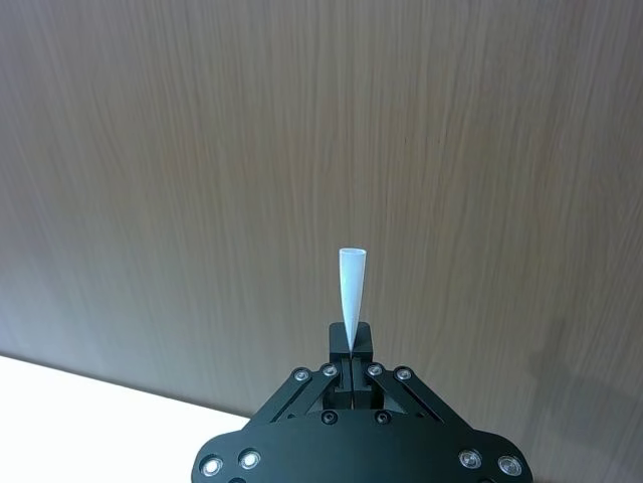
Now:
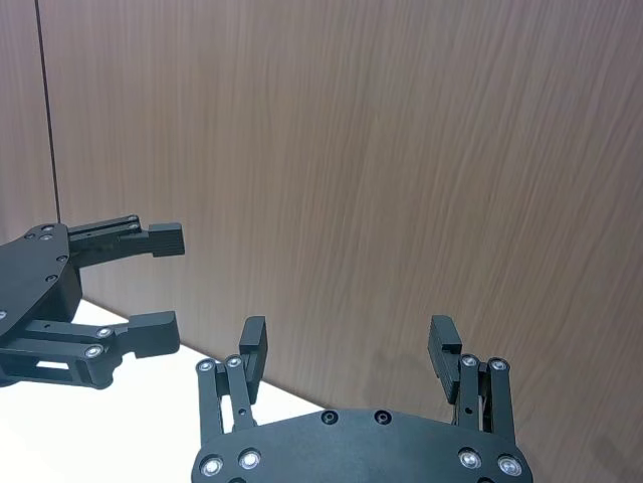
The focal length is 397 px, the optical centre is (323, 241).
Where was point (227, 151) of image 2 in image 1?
[85, 192]
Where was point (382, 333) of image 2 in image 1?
[286, 346]
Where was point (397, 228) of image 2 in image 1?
[271, 247]
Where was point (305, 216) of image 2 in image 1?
[182, 247]
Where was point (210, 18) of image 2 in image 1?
[16, 51]
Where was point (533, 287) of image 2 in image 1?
[411, 285]
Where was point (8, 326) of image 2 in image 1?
out of view
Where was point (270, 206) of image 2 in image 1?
[146, 241]
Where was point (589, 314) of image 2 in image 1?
[466, 303]
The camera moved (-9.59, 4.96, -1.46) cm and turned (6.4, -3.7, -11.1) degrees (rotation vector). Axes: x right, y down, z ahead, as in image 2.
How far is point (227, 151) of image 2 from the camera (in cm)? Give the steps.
Same point in image 1: (85, 192)
Lens distortion: small
Corrected for the turn = (85, 192) rotated by (-6.4, 3.7, 11.1) degrees = (130, 197)
Shift in x = 130 - 227 = -97 px
Pixels from centre = 130 - 323 = -193 px
Depth = (focal length × move right - pixels from centre × move ahead) / shift = (397 × (-9.59) - (-193) × (-1.46)) / (-97) = (-3807.23 - 281.78) / (-97) = -4089.01 / (-97) = 42.2 cm
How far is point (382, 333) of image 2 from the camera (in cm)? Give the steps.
Same point in image 1: (286, 346)
Lens distortion: small
Corrected for the turn = (286, 346) rotated by (-6.4, 3.7, 11.1) degrees = (286, 387)
Shift in x = 286 - 382 = -96 px
Pixels from centre = 286 - 323 = -37 px
Depth = (focal length × move right - pixels from centre × move ahead) / shift = (397 × (-9.59) - (-37) × (-1.46)) / (-96) = (-3807.23 - 54.02) / (-96) = -3861.25 / (-96) = 40.2 cm
